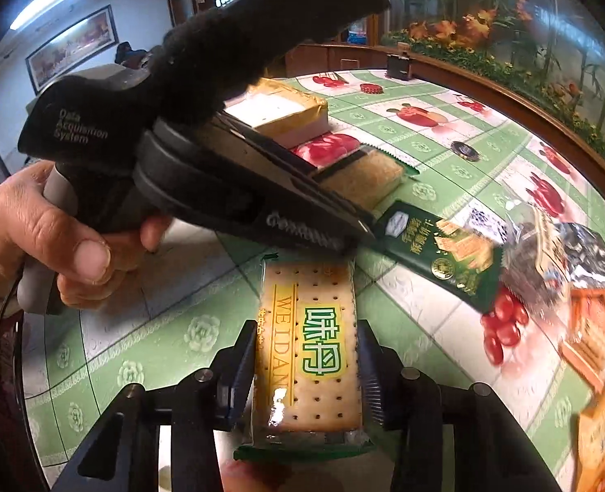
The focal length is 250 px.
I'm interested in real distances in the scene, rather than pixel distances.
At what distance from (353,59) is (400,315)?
149.2cm

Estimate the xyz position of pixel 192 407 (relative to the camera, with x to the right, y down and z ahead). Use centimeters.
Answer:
(-3.2, 4.6, 5.8)

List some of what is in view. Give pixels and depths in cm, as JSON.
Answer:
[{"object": "yellow-labelled cracker packet", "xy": [310, 348], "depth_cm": 10.1}]

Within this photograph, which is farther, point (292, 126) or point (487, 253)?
point (292, 126)

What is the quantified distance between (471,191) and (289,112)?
0.226m

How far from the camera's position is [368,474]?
7.7 cm

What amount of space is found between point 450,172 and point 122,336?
1.000 ft

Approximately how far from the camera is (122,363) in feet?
0.378

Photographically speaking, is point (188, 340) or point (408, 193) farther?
point (408, 193)

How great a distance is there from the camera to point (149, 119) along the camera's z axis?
0.159ft

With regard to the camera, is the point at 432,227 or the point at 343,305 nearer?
the point at 343,305

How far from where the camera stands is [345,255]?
0.098 metres

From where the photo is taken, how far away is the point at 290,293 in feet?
0.397

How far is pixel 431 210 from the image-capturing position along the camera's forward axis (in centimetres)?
17.7

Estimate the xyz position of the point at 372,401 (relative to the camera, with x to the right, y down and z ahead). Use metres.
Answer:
(0.023, 0.050, 0.069)

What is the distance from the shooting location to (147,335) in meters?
0.128

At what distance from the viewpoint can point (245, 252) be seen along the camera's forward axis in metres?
0.162

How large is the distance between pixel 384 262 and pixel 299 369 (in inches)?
3.37
